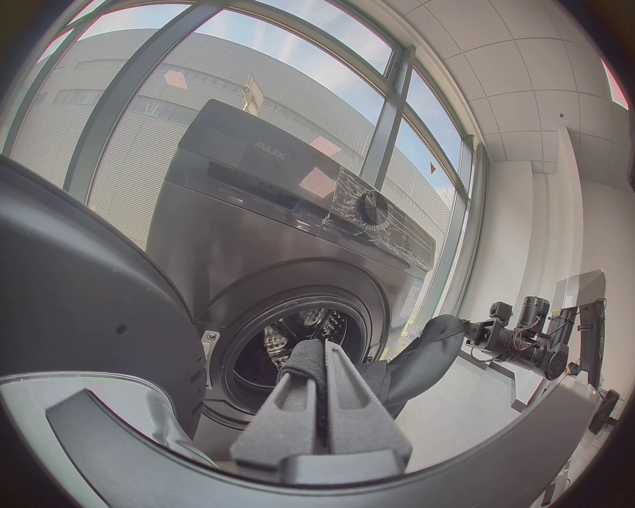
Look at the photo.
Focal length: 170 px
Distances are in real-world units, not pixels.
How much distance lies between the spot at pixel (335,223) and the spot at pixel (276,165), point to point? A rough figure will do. 116mm
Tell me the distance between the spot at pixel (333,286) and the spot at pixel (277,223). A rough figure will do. 147mm
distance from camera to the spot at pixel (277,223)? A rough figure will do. 220mm
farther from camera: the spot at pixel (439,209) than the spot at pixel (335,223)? Yes
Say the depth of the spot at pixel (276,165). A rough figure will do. 198mm
